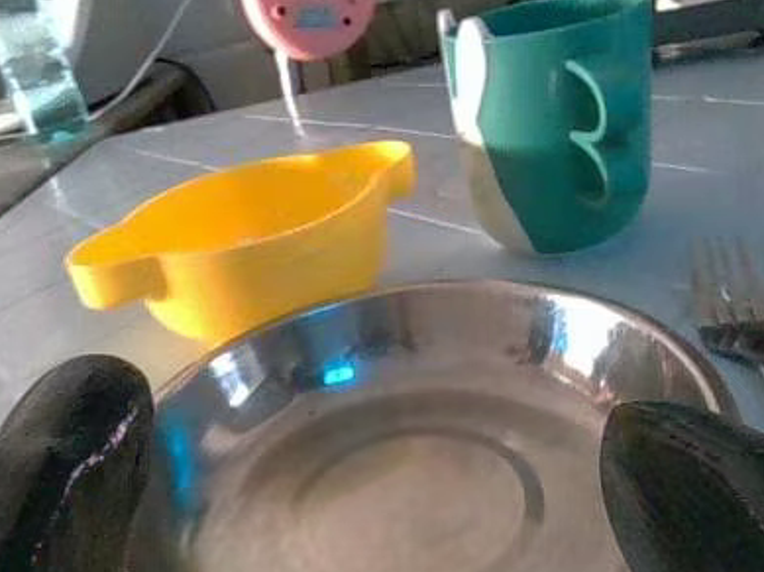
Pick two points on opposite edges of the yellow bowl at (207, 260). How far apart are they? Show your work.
Physical size ≈ 14.1 cm
Edges: (86, 305), (413, 186)
Size in pixels = sqrt((413 - 86)^2 + (305 - 186)^2) = 348 px
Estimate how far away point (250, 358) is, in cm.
26.7
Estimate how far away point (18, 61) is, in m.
0.843
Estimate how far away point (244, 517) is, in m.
0.234
